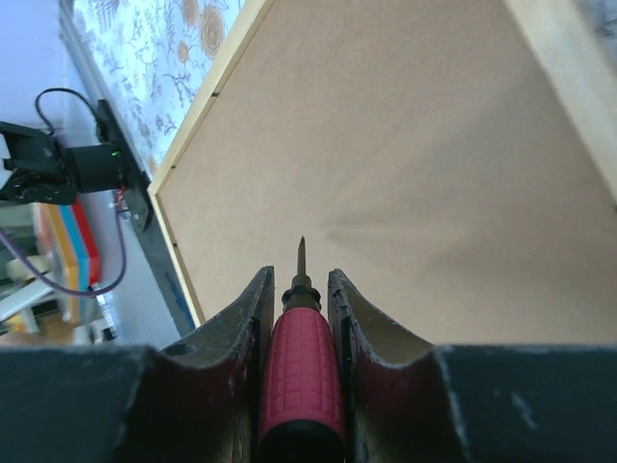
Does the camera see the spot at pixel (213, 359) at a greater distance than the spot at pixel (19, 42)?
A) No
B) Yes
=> A
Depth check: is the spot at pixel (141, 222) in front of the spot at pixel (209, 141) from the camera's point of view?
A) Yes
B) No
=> B
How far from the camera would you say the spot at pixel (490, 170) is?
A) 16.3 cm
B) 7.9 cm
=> A
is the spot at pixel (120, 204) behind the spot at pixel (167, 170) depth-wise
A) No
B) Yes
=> B
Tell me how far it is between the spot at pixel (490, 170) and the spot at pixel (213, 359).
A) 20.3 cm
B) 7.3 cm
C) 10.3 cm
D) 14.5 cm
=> D
